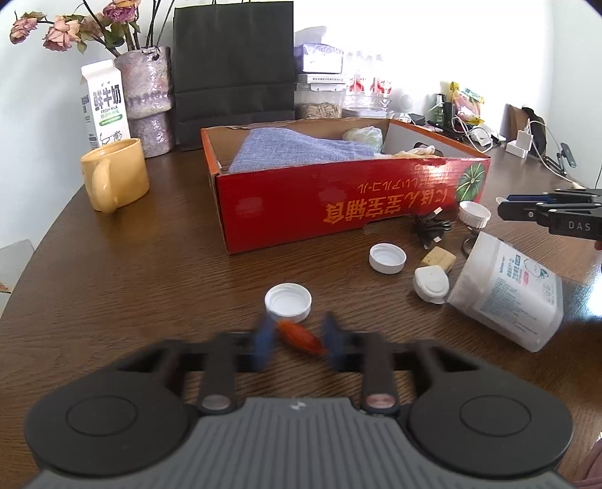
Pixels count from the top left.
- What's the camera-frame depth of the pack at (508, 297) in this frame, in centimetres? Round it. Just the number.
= 14
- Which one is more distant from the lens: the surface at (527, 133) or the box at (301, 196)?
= surface at (527, 133)
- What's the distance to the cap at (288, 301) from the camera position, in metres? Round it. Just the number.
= 0.18
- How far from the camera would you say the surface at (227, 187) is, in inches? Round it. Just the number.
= 8
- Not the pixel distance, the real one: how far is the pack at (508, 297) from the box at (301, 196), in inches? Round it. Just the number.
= 7
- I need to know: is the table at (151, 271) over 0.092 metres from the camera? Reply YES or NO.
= YES
